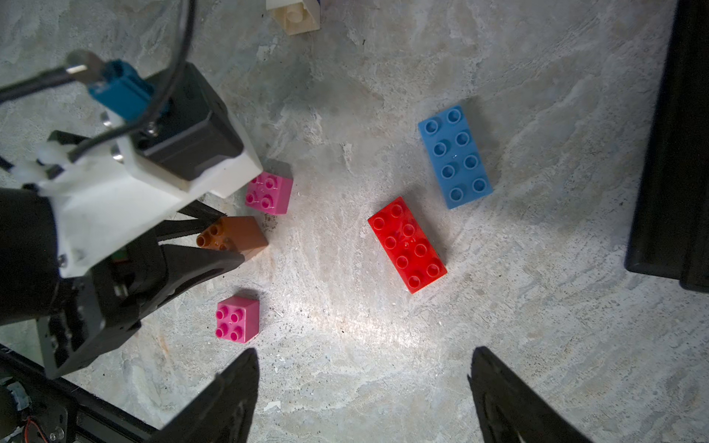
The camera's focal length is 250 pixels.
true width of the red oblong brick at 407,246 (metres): 0.031
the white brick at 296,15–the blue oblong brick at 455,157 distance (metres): 0.162
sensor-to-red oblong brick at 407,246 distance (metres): 0.185
